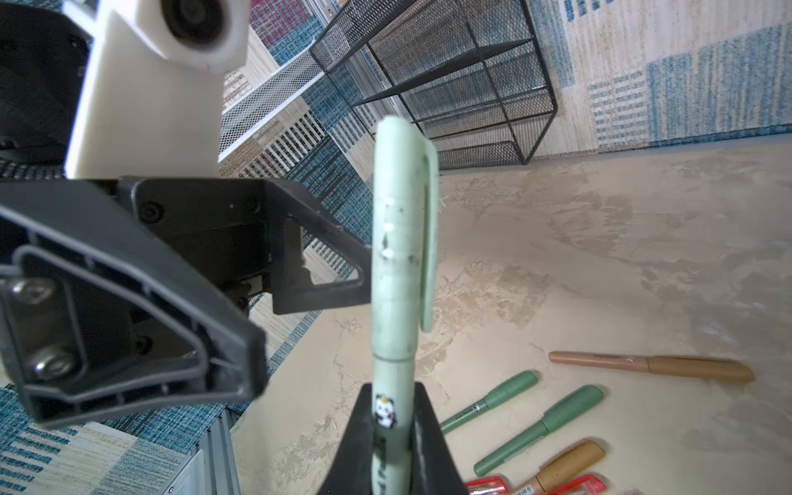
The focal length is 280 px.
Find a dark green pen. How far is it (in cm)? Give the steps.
Pixel: (587, 396)
Edges: (474, 467), (599, 389)
Size in the image = sqrt((599 - 474)^2 + (467 - 389)^2) = 147 px
True size: about 13.7 cm
Distance from the camera = focal length * true size / size in the image = 280 * 13.7 / 147 = 26.1 cm
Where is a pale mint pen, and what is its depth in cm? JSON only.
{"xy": [405, 155], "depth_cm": 6.7}
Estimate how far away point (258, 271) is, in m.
0.15
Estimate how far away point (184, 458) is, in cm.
57.1
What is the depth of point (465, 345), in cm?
37.3
